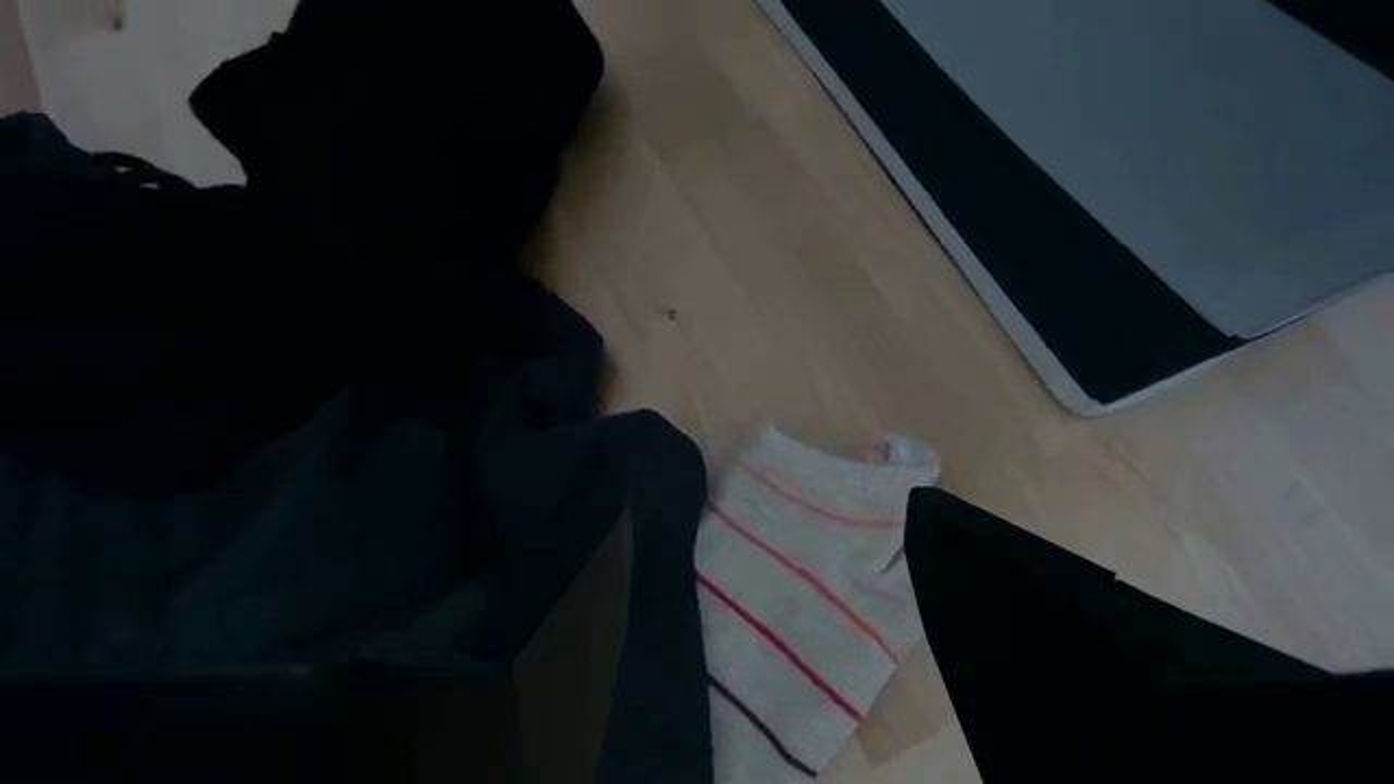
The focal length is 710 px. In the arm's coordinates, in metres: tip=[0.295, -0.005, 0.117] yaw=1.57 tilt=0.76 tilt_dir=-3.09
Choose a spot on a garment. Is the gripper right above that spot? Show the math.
Garment: at (811, 623)
Spot straight below the gripper: (756, 605)
Offset right in the picture ≈ 0.016 m
Offset up in the picture ≈ -0.006 m
Picture right, in the arm's axes = (cos(yaw), sin(yaw)) = (cos(1.57), sin(1.57)) = (0.001, 1.000)
Picture up, in the arm's axes = (-sin(yaw), cos(yaw)) = (-1.000, 0.001)
Move = offset right × picture right + offset up × picture up = 0.016 × (0.001, 1.000) + (-0.006) × (-1.000, 0.001) = (0.006, 0.016) m
Goal = tip + move = (0.295, -0.005) + (0.006, 0.016) = (0.301, 0.011) m
Distance to move = √(0.006² + 0.016²) = 0.017 m
Lined up (within 0.02 m)? 0.017 < 0.02, so yes
